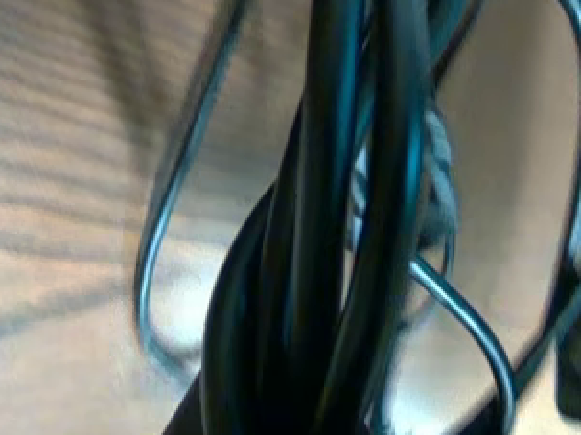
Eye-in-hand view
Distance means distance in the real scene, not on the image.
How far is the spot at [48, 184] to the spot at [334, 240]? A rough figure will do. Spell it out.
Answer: eleven centimetres
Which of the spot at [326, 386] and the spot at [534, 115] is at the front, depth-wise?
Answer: the spot at [326, 386]
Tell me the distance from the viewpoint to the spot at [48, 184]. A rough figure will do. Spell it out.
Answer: sixteen centimetres
